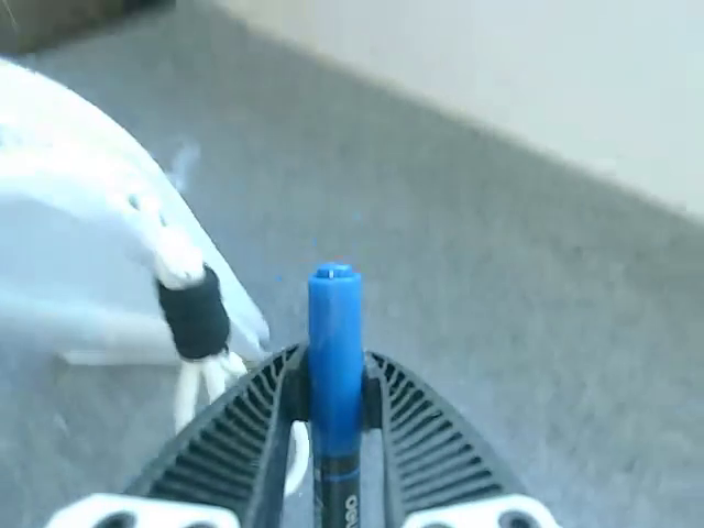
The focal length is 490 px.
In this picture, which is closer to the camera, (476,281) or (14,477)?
(14,477)

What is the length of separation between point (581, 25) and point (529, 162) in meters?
0.097

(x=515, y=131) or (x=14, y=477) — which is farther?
(x=515, y=131)

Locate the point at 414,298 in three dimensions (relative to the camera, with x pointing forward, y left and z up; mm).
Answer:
(288, -28, -20)

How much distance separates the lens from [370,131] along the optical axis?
0.405 metres

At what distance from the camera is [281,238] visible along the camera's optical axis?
1.041 ft

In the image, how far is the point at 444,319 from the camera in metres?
0.279

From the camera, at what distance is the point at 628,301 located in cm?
29.2

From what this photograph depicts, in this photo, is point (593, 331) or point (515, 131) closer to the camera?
point (593, 331)

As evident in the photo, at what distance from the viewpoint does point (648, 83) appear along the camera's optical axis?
33.0cm

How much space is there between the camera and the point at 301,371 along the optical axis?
0.392ft

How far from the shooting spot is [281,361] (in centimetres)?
12.3

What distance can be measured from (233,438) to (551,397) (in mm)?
198

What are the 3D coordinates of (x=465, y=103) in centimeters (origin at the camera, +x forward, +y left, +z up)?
(42.2, -8.5, 13.7)

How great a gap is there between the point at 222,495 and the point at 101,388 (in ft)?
0.654

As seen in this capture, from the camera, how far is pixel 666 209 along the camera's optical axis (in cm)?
35.3

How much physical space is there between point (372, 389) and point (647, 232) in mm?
289
